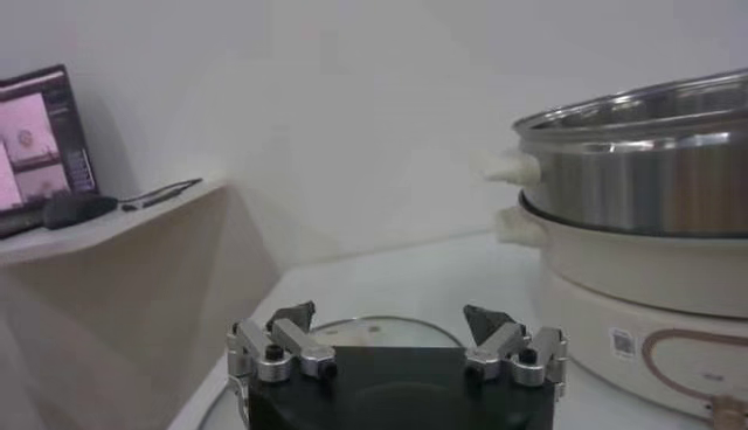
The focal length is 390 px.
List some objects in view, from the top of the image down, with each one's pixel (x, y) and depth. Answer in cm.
- laptop: [43, 152]; 71.8 cm
- stainless steel steamer pot: [669, 159]; 22.7 cm
- white electric cooker: [634, 203]; 25.0 cm
- black computer mouse: [63, 210]; 52.8 cm

